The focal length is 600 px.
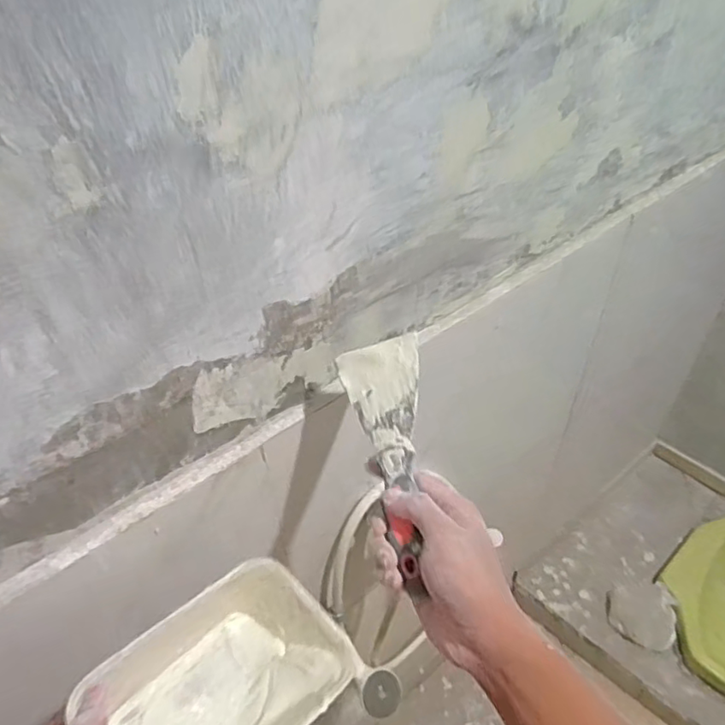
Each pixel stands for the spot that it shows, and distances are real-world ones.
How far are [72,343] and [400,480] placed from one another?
0.25 m

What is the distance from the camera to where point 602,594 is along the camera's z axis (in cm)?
144.9

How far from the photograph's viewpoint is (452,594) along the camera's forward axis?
1.291ft

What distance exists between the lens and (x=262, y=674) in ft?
1.59

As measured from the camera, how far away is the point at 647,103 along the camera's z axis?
2.339 feet

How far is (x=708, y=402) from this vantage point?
1.53 m

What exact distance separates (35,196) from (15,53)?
7.0 cm

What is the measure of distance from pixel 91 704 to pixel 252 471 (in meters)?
0.23

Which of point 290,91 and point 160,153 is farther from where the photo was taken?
point 290,91

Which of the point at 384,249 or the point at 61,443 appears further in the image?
the point at 384,249

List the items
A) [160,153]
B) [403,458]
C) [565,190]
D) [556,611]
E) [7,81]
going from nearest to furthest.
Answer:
[7,81]
[160,153]
[403,458]
[565,190]
[556,611]

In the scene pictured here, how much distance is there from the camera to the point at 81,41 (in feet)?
0.99

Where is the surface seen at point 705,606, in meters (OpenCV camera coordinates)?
(0.852, 0.606, 1.491)

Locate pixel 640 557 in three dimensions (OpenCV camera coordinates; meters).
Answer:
(0.709, 0.496, 1.530)

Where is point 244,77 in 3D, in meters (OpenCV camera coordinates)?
(-0.072, -0.175, 0.367)

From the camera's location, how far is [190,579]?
22.43 inches

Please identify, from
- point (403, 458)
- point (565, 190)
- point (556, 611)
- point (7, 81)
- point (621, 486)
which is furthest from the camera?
point (621, 486)

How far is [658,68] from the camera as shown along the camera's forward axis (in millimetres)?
688

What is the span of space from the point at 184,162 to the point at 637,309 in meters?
1.39

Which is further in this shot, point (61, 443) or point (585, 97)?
point (585, 97)

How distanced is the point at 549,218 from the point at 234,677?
22.52 inches

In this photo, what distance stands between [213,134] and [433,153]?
8.31 inches

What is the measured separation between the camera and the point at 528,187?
637 millimetres
